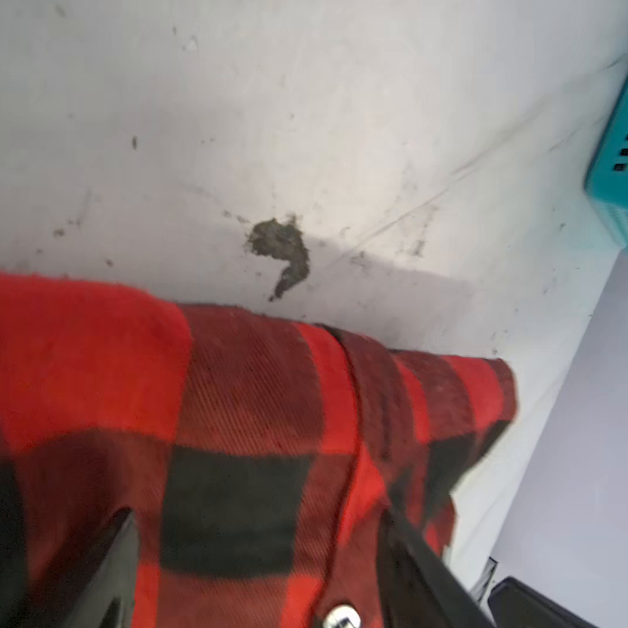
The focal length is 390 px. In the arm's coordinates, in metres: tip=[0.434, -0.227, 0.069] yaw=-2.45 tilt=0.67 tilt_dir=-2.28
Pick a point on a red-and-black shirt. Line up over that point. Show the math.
Red-and-black shirt: at (86, 387)
Going straight down, the gripper lands at: (245, 517)
Error right in the image ≈ -0.028 m
Error up in the image ≈ 0.040 m
Image right, in the arm's axes = (cos(yaw), sin(yaw)) = (cos(-2.45), sin(-2.45)) = (-0.770, -0.638)
Image up, in the arm's axes = (-sin(yaw), cos(yaw)) = (0.638, -0.770)
Move = error right × image right + error up × image up = -0.028 × (-0.770, -0.638) + 0.040 × (0.638, -0.770) = (0.047, -0.013) m
Goal = tip + move = (0.434, -0.227) + (0.047, -0.013) = (0.481, -0.240) m
Distance to move = √(0.047² + (-0.013)²) = 0.049 m
Lined up to begin with (within 0.02 m)? 0.049 ≥ 0.02, so no
